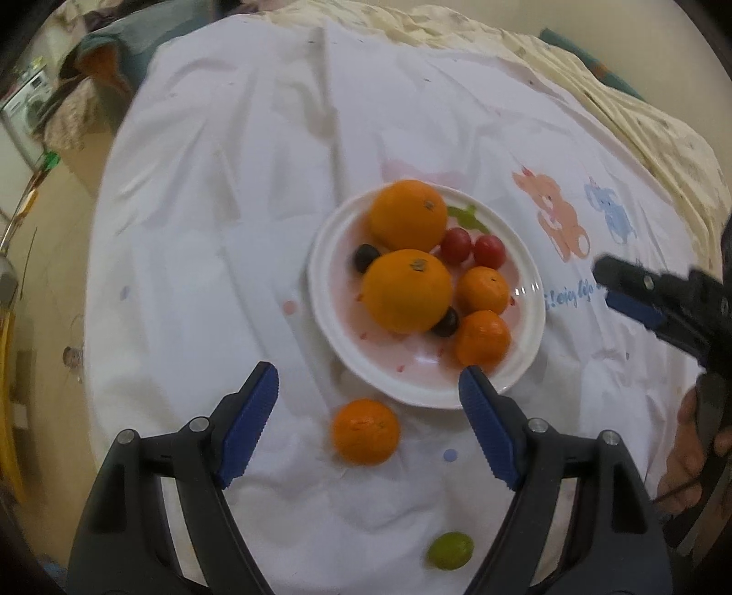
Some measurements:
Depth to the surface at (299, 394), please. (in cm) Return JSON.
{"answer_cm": 17.4}
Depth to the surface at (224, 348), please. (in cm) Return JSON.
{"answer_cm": 17.1}
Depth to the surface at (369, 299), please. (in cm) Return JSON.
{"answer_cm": 19.1}
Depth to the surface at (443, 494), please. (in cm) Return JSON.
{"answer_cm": 16.0}
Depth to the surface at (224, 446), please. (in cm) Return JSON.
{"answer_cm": 6.2}
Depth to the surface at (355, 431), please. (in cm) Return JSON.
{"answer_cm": 15.0}
